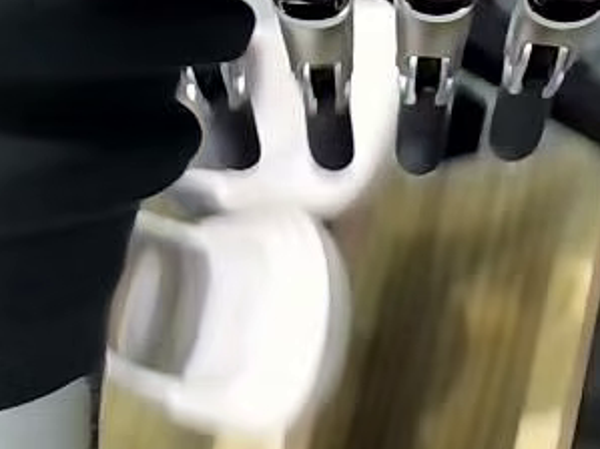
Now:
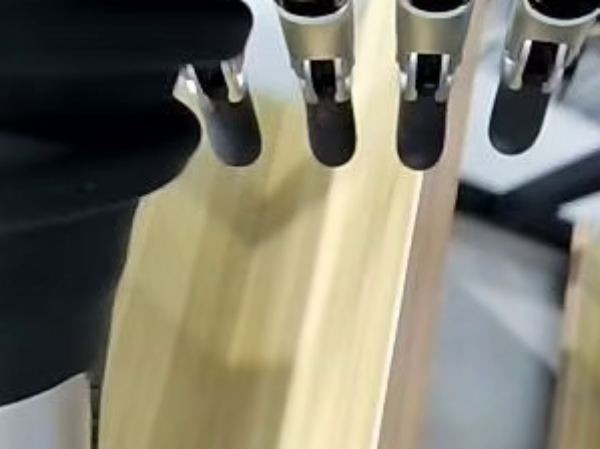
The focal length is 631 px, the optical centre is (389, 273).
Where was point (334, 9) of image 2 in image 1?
on the gripper
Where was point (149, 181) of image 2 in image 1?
on the gripper
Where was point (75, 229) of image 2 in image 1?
on the gripper
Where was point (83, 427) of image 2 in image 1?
on the gripper
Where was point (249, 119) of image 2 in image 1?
on the gripper
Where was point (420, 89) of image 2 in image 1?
on the gripper
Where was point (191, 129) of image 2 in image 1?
on the gripper
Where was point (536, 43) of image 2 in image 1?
on the gripper
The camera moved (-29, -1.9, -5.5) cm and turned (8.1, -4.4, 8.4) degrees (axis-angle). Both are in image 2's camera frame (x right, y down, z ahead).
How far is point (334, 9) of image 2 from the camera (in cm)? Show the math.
Same point in image 1: it moves with the camera, so can't triangulate
Estimated depth ≈ 13.3 cm
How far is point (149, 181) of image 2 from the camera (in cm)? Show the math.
Same point in image 1: it moves with the camera, so can't triangulate
Estimated depth ≈ 6.4 cm
